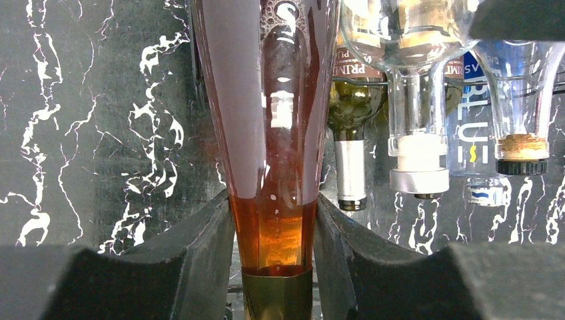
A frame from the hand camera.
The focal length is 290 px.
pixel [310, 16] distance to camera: 10 centimeters
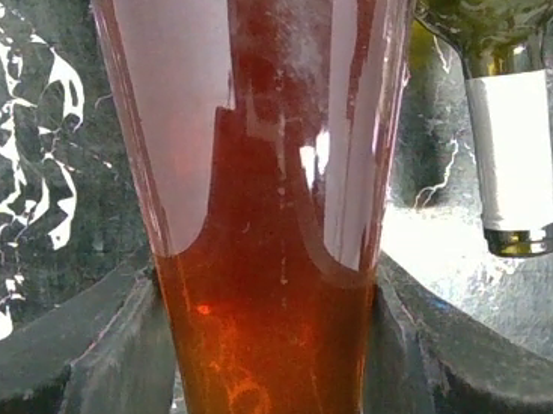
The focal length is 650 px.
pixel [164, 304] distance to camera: 12 centimeters
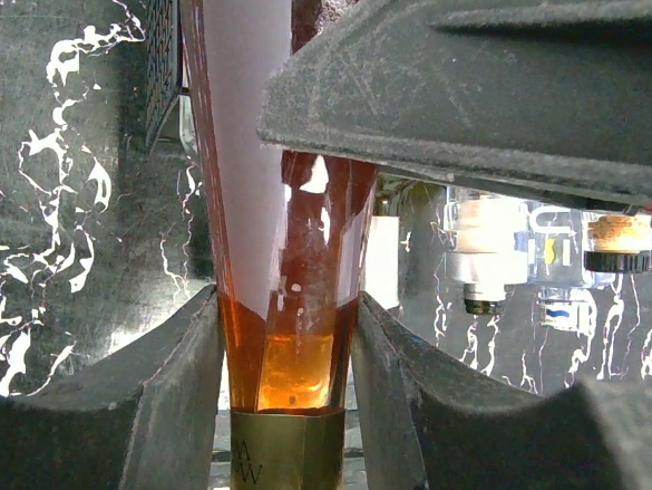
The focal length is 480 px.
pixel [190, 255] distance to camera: 31 centimeters
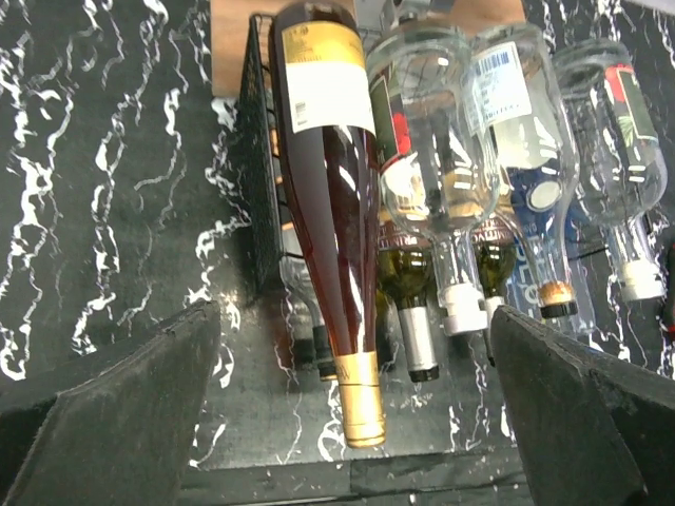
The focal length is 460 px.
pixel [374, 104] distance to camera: 36 centimeters
